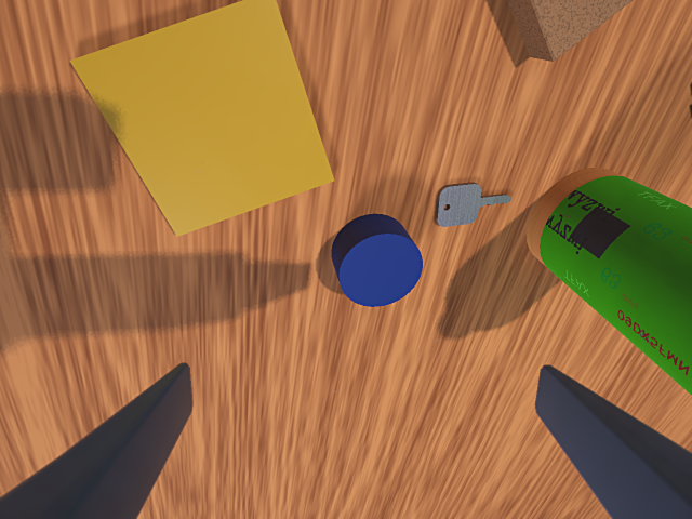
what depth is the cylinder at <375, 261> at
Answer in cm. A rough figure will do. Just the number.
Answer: 23
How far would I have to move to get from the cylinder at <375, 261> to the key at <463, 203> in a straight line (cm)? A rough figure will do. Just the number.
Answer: 7
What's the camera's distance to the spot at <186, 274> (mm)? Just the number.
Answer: 235
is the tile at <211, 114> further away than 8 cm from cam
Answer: Yes
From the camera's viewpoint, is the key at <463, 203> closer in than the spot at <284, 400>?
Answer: Yes
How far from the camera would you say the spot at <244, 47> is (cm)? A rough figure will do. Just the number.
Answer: 18
